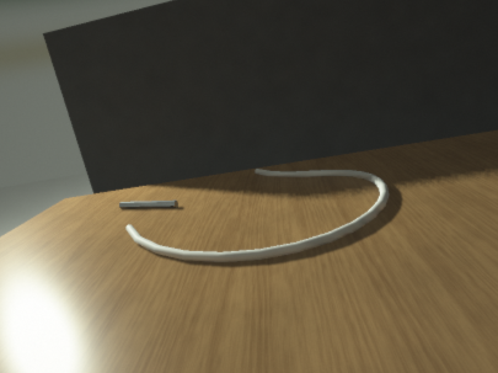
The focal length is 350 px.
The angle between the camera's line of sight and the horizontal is 17°.
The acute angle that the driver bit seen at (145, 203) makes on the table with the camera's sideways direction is 22°.
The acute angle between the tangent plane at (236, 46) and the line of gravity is 0°.
